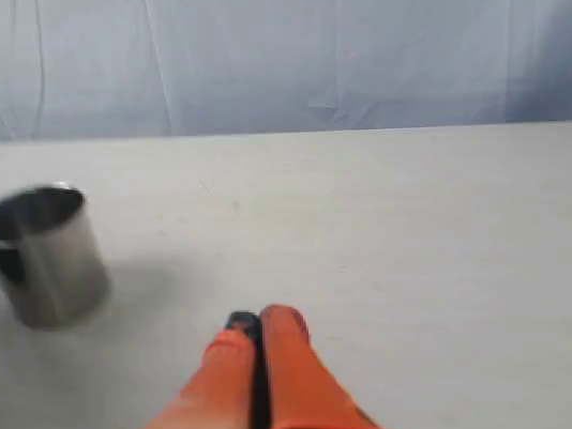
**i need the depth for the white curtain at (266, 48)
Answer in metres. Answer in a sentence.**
The white curtain at (266, 48) is at a depth of 0.73 m.

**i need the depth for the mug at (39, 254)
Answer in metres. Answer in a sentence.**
The mug at (39, 254) is at a depth of 0.38 m.

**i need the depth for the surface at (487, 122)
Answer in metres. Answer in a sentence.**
The surface at (487, 122) is at a depth of 0.77 m.

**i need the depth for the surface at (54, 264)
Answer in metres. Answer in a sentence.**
The surface at (54, 264) is at a depth of 0.39 m.

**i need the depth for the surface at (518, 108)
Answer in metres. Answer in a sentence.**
The surface at (518, 108) is at a depth of 0.75 m.

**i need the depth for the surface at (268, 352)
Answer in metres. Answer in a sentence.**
The surface at (268, 352) is at a depth of 0.09 m.

